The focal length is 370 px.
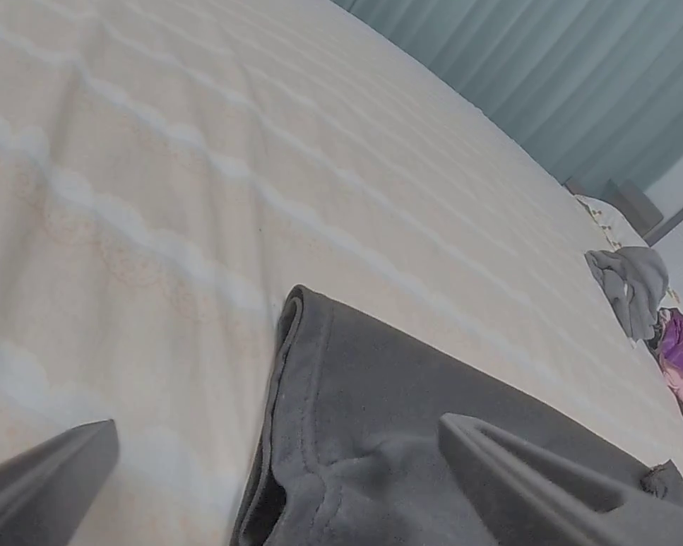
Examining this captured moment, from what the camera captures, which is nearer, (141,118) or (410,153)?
(141,118)

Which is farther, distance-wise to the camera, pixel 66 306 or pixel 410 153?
pixel 410 153

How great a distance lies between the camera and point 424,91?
30.01 inches

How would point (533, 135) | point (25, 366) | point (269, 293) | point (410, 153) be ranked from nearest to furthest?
point (25, 366) < point (269, 293) < point (410, 153) < point (533, 135)

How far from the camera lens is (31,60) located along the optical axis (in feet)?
0.474

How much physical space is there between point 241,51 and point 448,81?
1.424 metres

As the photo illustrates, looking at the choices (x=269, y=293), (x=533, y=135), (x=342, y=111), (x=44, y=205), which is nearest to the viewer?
(x=44, y=205)

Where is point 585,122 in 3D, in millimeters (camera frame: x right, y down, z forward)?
(1160, -668, 1491)

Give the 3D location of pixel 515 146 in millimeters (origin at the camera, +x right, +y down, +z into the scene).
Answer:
(610, -421, 1181)

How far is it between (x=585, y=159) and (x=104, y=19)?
2011mm

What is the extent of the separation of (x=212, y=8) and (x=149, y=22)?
145 mm

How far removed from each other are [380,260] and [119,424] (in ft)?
0.577

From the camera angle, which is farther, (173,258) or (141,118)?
(141,118)

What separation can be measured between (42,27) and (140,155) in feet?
0.486

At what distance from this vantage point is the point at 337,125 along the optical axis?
32.9 centimetres

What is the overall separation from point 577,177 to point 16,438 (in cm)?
213.4

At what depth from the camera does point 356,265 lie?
21.7cm

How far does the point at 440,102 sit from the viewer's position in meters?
0.777

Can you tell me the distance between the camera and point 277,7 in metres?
0.540

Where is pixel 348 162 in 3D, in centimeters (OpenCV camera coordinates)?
(0.7, -9.0, 29.2)

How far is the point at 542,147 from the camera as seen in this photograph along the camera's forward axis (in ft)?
5.257

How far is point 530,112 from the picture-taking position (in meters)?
1.502

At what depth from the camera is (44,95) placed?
0.449ft
